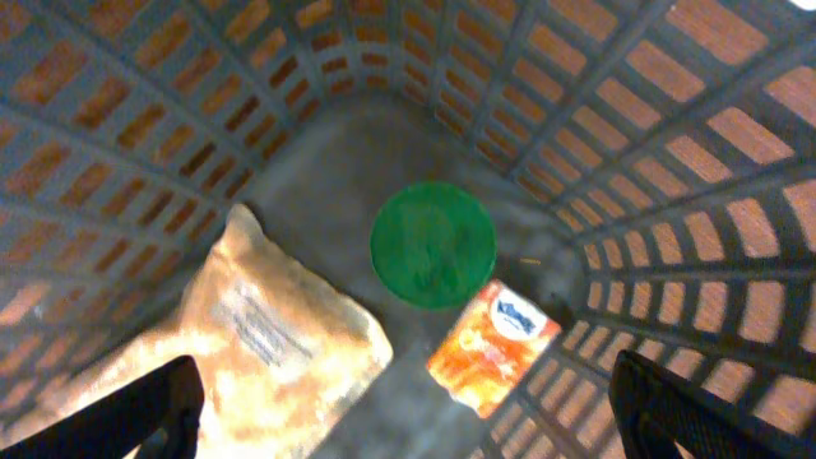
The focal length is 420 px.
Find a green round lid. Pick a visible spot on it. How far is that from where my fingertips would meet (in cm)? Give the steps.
Where the fingertips would meet: pixel (404, 376), depth ~ 9.5 cm
Green round lid: pixel (435, 231), depth ~ 21.2 cm
Ahead = object depth - fingertip depth = 21.2 - 9.5 = 11.7 cm
Right of the fingertips ~ 1.5 cm
Down from the fingertips ~ -3.3 cm
Total distance = sqrt(ahead**2 + right**2 + down**2) = sqrt(11.7**2 + 1.5**2 + (-3.3)**2) = 12.2 cm
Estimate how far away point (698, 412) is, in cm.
6.8
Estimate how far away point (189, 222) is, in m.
0.265
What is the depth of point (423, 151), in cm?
30.2
